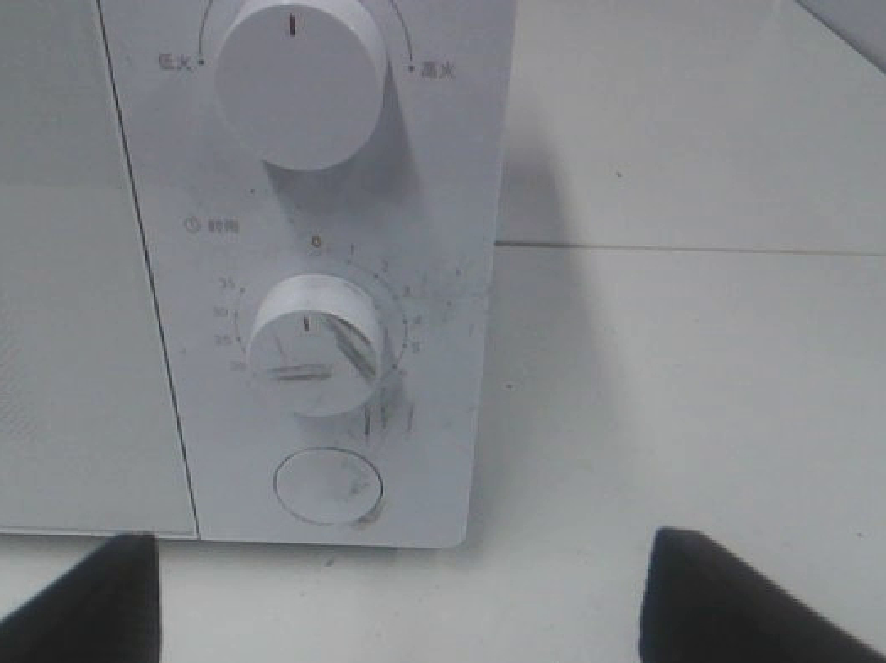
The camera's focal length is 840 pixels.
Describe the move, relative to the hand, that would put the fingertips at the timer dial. left 0.020 m, then up 0.000 m, then forward 0.110 m
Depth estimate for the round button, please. 0.277 m
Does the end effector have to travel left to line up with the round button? yes
